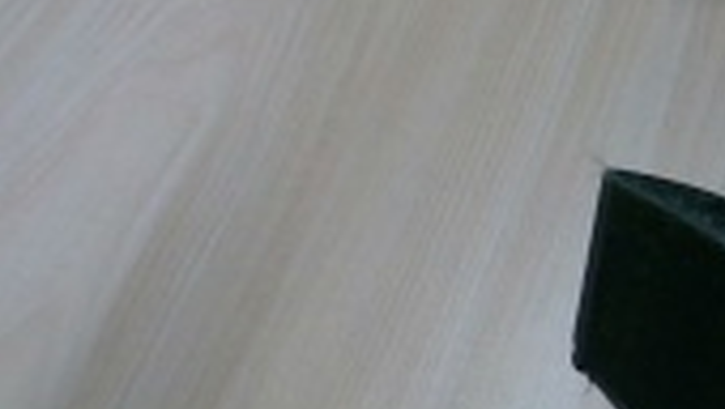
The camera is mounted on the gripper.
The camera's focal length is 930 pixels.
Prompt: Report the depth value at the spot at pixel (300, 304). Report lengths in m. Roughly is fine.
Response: roughly 0.25 m

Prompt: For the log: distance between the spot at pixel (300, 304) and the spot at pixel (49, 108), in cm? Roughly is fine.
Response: roughly 9 cm

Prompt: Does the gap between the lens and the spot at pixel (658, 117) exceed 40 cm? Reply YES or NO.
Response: NO

